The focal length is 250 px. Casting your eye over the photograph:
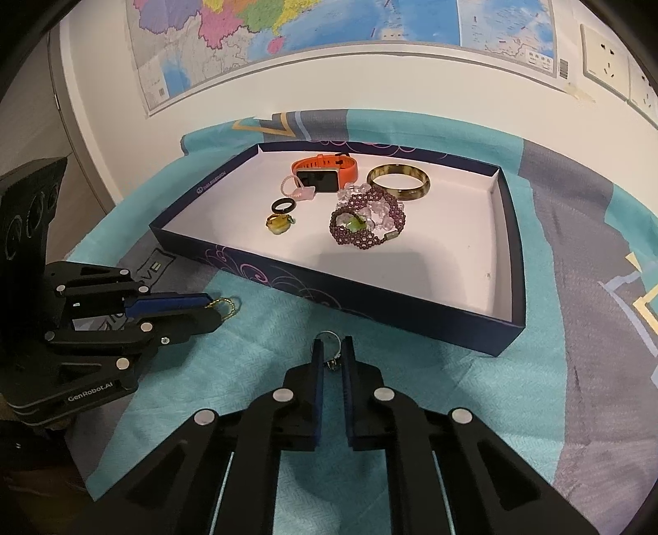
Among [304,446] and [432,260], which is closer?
[304,446]

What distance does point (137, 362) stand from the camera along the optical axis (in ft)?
0.298

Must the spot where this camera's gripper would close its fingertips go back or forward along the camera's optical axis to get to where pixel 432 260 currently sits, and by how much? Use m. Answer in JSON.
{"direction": "forward", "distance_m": 0.031}

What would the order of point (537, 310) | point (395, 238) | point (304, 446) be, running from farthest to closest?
point (395, 238) > point (537, 310) > point (304, 446)

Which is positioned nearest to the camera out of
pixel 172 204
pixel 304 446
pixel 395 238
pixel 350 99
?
pixel 304 446

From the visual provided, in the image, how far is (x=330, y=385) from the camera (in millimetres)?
119

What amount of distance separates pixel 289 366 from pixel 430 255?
0.116 m

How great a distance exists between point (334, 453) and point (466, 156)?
352mm

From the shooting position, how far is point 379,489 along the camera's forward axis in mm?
82

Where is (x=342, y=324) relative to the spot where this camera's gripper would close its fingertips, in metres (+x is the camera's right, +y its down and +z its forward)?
(0.006, -0.014, 0.011)

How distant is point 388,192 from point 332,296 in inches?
4.78

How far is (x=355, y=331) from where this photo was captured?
136 mm

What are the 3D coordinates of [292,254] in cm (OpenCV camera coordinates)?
(-2.7, -2.2, 18.1)

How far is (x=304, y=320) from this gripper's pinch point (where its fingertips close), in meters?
0.027

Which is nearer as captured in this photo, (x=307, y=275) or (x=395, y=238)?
(x=307, y=275)

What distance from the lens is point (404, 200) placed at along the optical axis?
20.5 cm

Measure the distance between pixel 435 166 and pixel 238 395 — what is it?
0.256 meters

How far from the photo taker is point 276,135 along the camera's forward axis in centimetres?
38.1

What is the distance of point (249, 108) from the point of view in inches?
14.73

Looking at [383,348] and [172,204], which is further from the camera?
[172,204]

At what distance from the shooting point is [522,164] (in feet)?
0.765

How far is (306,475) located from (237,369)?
6.9 centimetres

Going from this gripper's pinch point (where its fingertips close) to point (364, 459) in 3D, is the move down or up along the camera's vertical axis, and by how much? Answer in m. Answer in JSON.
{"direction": "down", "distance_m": 0.042}

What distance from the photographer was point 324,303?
5.72 inches

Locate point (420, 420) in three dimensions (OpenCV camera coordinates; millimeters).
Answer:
(27, 41, 64)

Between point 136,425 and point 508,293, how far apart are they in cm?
24.2

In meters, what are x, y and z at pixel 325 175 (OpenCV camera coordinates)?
(-0.004, -0.099, 0.215)
